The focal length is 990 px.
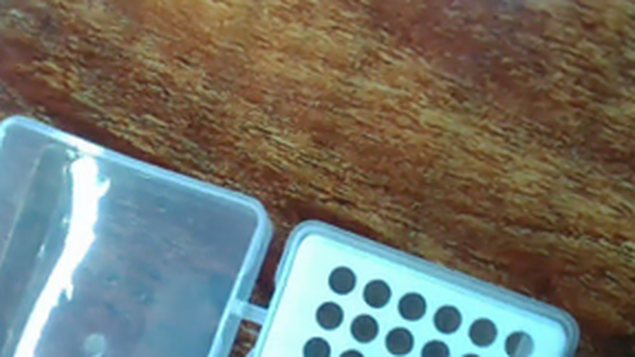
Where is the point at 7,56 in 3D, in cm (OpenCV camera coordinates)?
(-10.4, -4.1, 33.4)

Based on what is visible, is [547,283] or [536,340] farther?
[547,283]

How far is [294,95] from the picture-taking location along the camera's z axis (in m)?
0.338

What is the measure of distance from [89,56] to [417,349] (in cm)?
14.9

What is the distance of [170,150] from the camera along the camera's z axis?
33.4cm

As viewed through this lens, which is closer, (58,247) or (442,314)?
(442,314)

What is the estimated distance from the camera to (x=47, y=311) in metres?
0.327

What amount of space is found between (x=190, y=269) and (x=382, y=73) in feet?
0.303

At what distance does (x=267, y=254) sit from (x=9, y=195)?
89 millimetres

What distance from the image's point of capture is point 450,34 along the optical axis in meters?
0.342

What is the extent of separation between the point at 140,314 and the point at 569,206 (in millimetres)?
149

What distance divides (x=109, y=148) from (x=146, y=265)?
4.1 cm

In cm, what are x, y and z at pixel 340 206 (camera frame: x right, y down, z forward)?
(0.8, 0.9, 33.7)

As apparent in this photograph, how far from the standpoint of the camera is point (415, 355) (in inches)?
10.91

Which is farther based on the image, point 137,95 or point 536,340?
point 137,95

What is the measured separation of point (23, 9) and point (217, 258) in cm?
10.6

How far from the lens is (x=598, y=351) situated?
0.336 m

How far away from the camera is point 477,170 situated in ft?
1.113

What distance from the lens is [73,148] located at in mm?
332

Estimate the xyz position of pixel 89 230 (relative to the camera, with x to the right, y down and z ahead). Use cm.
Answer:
(-7.6, 1.7, 33.0)

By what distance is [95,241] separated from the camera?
33.0 cm
